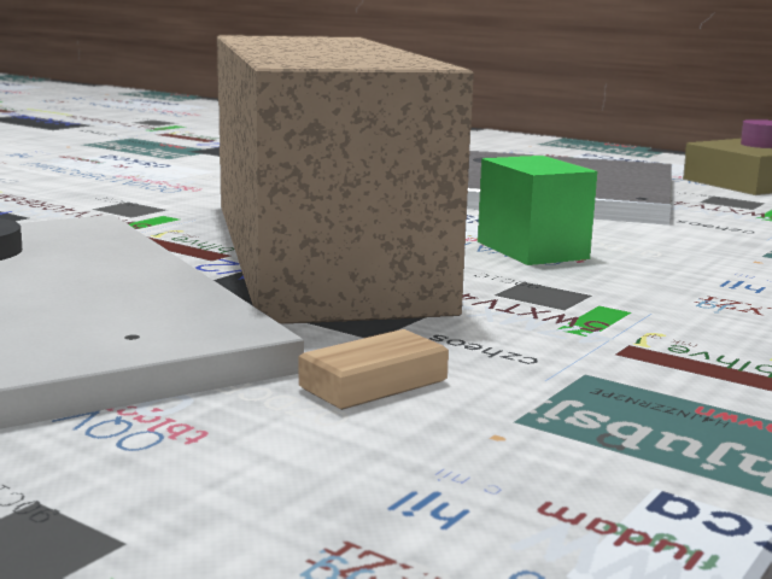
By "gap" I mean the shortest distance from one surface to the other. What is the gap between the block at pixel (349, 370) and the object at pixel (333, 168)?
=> 0.038 m
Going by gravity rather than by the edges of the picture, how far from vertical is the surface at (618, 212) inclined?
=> 0 deg
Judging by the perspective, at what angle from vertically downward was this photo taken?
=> 73 deg
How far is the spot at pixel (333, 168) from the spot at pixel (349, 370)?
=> 0.079 m
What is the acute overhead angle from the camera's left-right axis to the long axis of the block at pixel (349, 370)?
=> 39 deg
